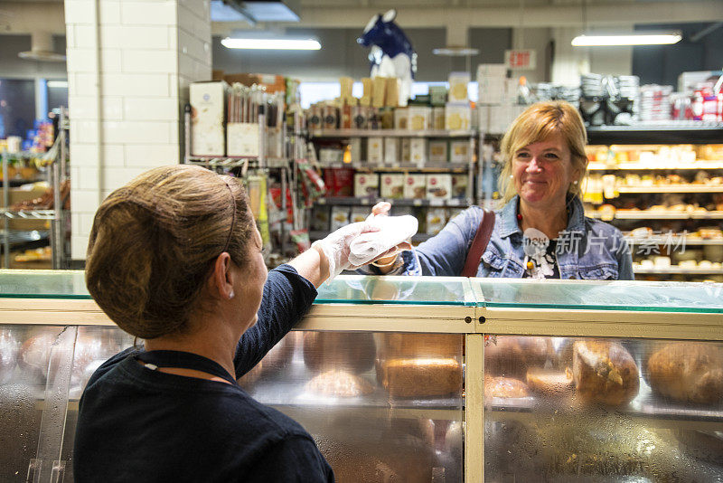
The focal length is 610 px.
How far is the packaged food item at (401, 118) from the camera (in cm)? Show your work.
Edge pixels: (401, 107), (401, 130)
Real size: about 25.8 cm
Size in the image = 130 - 107 = 23 px
Depth = focal length * real size / size in the image = 610 * 25.8 / 23 = 684.3 cm
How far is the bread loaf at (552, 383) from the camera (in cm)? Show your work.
Edge pixels: (525, 380), (573, 383)
Real size: about 10.3 cm
Size in the image = sqrt((573 - 525)^2 + (383 - 380)^2) = 48 px
Depth = focal length * real size / size in the image = 610 * 10.3 / 48 = 130.9 cm
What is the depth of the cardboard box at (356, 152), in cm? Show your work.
Edge pixels: (355, 137), (359, 163)
Real size: about 30.2 cm
Size in the image = sqrt((359 - 355)^2 + (163 - 137)^2) = 26 px
Depth = focal length * real size / size in the image = 610 * 30.2 / 26 = 708.5 cm
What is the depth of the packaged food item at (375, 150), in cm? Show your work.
Edge pixels: (375, 137), (375, 163)
Real size: about 30.8 cm
Size in the image = 163 - 137 = 26 px
Depth = focal length * real size / size in the image = 610 * 30.8 / 26 = 722.6 cm
